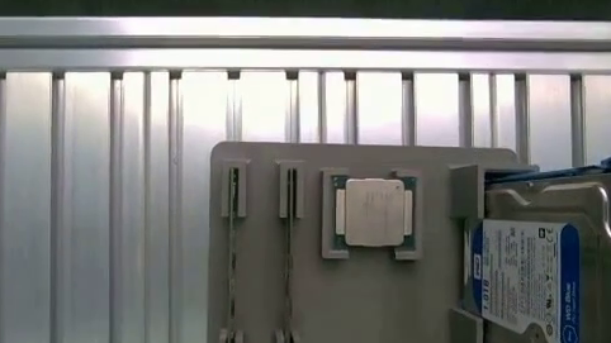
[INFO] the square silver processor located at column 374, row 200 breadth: 37 millimetres
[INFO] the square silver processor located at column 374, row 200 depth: 319 millimetres
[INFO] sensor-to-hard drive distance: 223 millimetres
